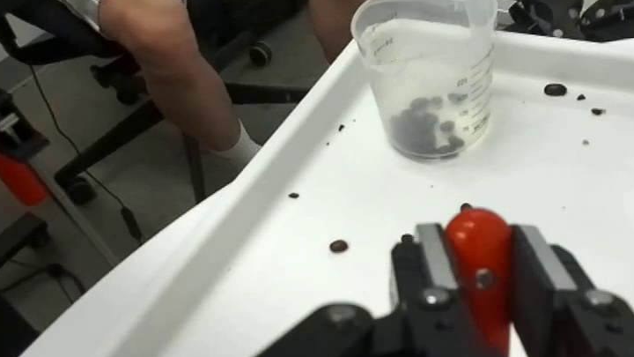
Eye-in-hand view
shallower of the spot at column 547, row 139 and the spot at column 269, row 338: the spot at column 269, row 338
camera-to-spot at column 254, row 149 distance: 126.5 centimetres
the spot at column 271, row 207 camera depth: 39.4 centimetres
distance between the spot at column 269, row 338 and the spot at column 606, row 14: 138.5 centimetres
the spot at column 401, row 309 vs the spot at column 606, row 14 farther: the spot at column 606, row 14
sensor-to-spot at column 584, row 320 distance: 11.9 centimetres
